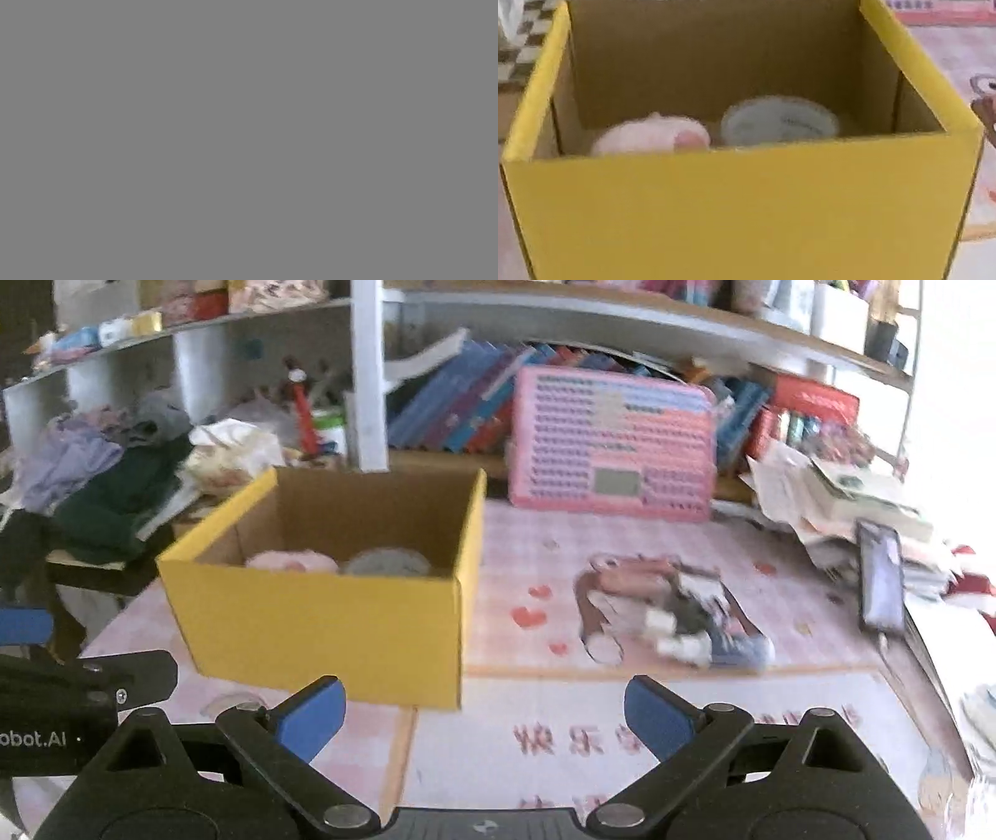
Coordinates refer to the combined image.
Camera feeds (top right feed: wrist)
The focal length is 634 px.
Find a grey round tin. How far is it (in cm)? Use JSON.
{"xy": [780, 122], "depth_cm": 45.9}
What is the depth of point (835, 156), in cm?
29.6
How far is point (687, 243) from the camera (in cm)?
32.0
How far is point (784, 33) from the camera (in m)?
0.483
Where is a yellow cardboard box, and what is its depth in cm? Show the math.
Location: (737, 223)
Edge pixels: (500, 170), (982, 132)
Size in pixels = √((982 − 500)² + (170 − 132)²) = 483 px
Physical size ≈ 23.5 cm
Distance = focal length × physical size / size in pixels = 634 × 23.5 / 483 = 30.8 cm
